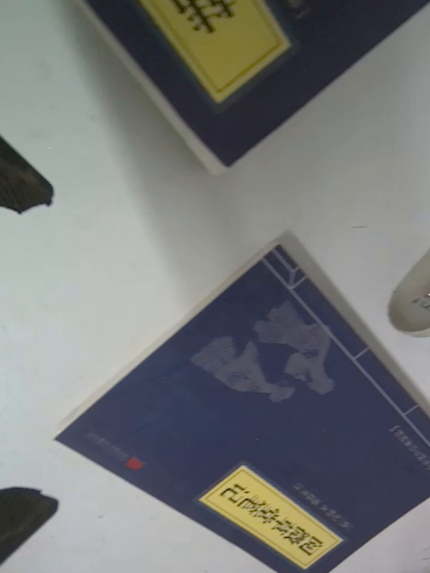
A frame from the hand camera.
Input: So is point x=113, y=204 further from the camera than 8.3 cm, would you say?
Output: Yes.
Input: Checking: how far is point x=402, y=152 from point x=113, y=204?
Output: Looks like 11.5 cm.
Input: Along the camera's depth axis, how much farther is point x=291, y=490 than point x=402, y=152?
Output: Point x=291, y=490 sits 3.5 cm further back.
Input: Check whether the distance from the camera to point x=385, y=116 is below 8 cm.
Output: No.
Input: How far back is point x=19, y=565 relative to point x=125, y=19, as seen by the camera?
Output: Around 8.1 cm deeper.
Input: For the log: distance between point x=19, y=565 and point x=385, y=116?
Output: I get 29.2 cm.
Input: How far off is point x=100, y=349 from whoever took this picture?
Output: Depth: 18.3 cm.
